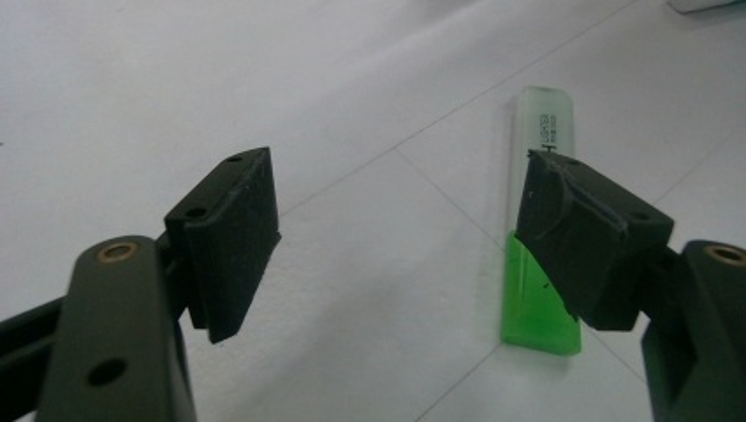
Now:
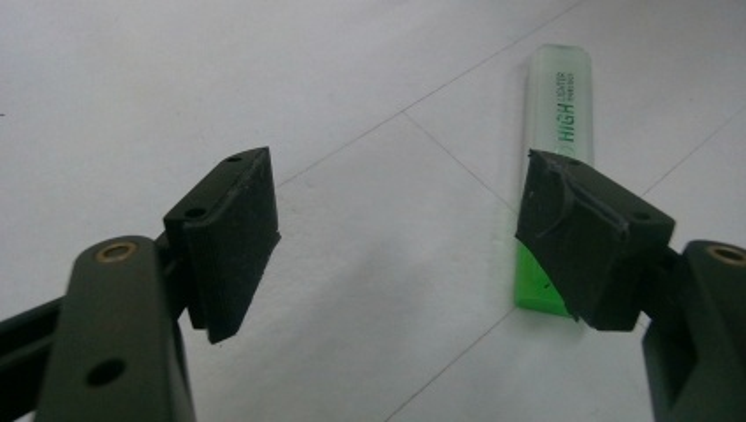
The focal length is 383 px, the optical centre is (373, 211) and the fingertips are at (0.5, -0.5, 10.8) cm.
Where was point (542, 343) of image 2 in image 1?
[528, 379]
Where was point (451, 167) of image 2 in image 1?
[440, 203]
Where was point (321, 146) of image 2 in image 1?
[315, 181]
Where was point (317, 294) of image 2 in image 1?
[310, 328]
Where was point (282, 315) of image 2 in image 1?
[274, 350]
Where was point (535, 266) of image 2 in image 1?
[521, 303]
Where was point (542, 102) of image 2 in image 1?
[527, 142]
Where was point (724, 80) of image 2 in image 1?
[696, 124]
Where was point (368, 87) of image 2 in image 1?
[362, 123]
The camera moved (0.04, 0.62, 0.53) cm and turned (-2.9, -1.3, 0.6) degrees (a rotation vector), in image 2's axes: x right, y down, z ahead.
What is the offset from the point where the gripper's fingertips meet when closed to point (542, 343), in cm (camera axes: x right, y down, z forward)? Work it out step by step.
Match in image 1: (528, 379)
Lens distortion: small
With the camera's turn undone = (528, 379) rotated by (2.9, 1.3, -0.6) degrees = (537, 356)
Parallax in y = 356 - 343 = 13 px
Pixels from centre = 356 - 211 = 145 px
Depth = (focal length · move down - pixels from centre · move ahead) / parallax = (383 · 0.62 - 145 · 0.53) / 13 = (237.46 - 76.85) / 13 = 160.61 / 13 = 12.4 cm
Right of the camera = (x - centre x) · depth / focal length = (542 - 373) · 12.4 / 383 = 5.5 cm
Down from the camera = (y - centre y) · depth / focal length = (343 - 211) · 12.4 / 383 = 4.3 cm
From the fingertips = (right, down, depth) - fingertips = (5.5, 4.3, 12.4) - (0.5, -0.5, 10.8) = (5.0, 4.8, 1.6) cm
Between the fingers? no
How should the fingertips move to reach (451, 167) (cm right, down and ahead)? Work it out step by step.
Match in image 1: (440, 203)
Lens distortion: small
With the camera's turn undone = (440, 203) rotated by (2.9, 1.3, -0.6) degrees = (449, 183)
Parallax in y = 183 - 167 = 16 px
Pixels from centre = 183 - 211 = -28 px
Depth = (focal length · move down - pixels from centre · move ahead) / parallax = (383 · 0.62 - (-28) · 0.53) / 16 = (237.46 - (-14.84)) / 16 = 252.3 / 16 = 15.8 cm
Right of the camera = (x - centre x) · depth / focal length = (451 - 373) · 15.8 / 383 = 3.2 cm
Down from the camera = (y - centre y) · depth / focal length = (167 - 211) · 15.8 / 383 = -1.8 cm
From the fingertips = (right, down, depth) - fingertips = (3.2, -1.8, 15.8) - (0.5, -0.5, 10.8) = (2.7, -1.3, 5.0) cm
Between the fingers? no
